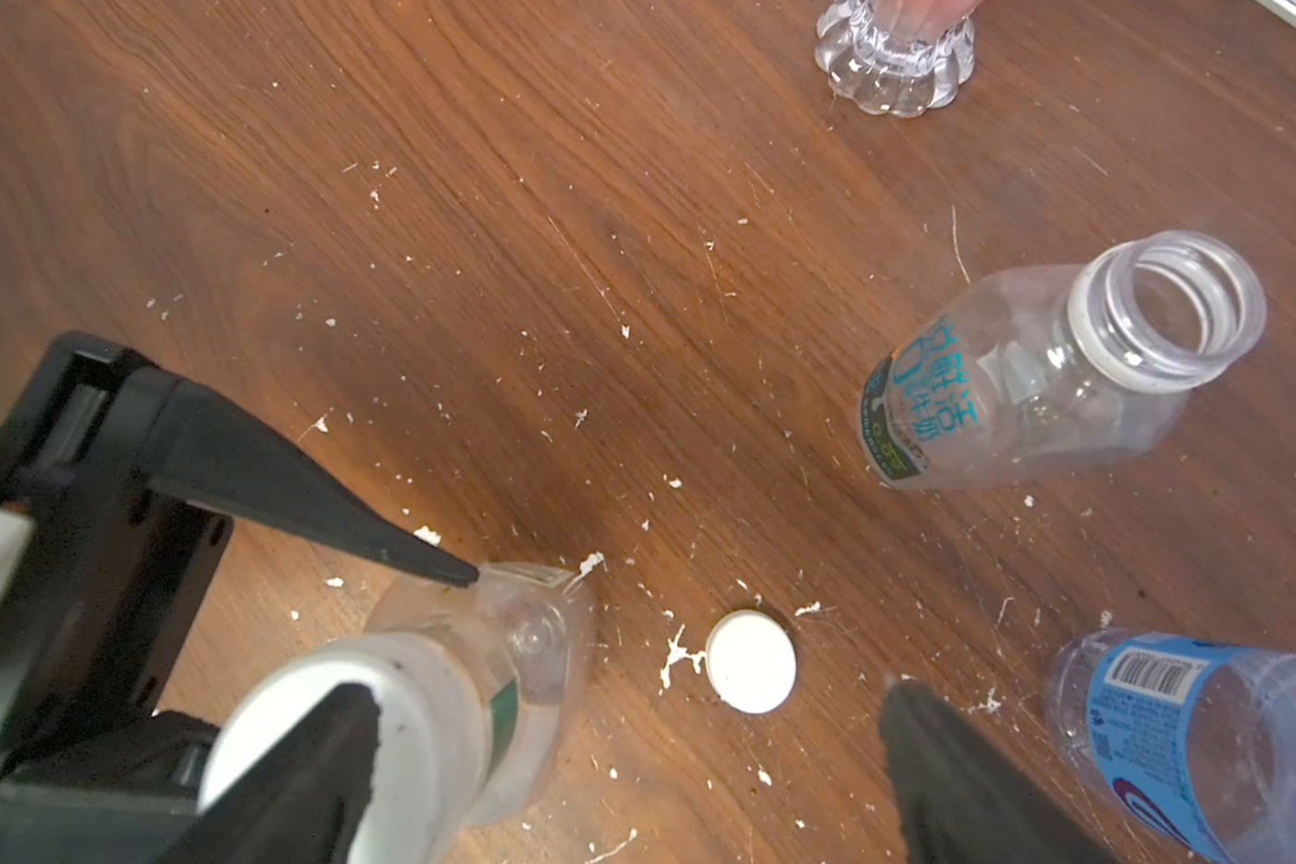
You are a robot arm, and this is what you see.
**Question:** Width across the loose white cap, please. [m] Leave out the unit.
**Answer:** 0.042

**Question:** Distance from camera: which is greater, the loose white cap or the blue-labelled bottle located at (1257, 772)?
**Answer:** loose white cap

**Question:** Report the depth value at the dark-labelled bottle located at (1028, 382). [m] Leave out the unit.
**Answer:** 0.194

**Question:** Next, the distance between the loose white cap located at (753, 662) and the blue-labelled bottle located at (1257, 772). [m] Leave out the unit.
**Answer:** 0.165

